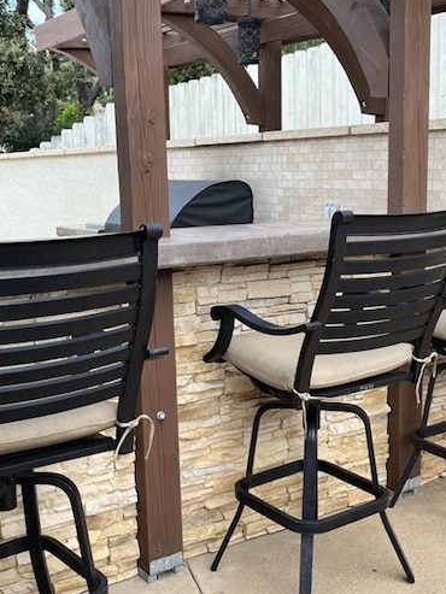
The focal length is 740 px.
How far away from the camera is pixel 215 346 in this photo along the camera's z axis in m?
2.42

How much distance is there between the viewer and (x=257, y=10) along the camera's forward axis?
5762 mm

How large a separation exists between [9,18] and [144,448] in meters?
11.8

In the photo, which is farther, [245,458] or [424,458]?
[424,458]

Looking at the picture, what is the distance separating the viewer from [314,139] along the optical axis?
4035 millimetres

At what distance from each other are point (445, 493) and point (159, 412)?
139 cm

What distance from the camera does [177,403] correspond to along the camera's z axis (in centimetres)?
251

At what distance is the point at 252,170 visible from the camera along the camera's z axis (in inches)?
184

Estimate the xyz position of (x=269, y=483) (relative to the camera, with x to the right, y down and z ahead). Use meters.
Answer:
(0.17, 0.70, 2.77)

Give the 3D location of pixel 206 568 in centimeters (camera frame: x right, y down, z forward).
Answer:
(-6, 93, 255)

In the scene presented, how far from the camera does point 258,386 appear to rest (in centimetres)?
234

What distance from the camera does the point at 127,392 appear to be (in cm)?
171

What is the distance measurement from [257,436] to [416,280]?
2.82 ft

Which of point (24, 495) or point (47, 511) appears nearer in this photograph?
point (24, 495)

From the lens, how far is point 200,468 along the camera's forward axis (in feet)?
8.56

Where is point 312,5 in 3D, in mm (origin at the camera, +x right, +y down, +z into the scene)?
(442, -1435, 3639)

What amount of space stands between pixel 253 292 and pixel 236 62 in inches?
143

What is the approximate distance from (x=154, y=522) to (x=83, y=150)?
5.80 meters

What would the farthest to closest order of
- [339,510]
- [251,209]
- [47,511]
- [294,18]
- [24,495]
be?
[294,18], [251,209], [339,510], [47,511], [24,495]

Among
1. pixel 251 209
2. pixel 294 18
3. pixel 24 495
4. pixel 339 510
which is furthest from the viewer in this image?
pixel 294 18

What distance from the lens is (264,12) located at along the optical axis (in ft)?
19.0

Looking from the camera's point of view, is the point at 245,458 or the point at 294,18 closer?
the point at 245,458

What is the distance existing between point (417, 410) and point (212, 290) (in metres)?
1.14
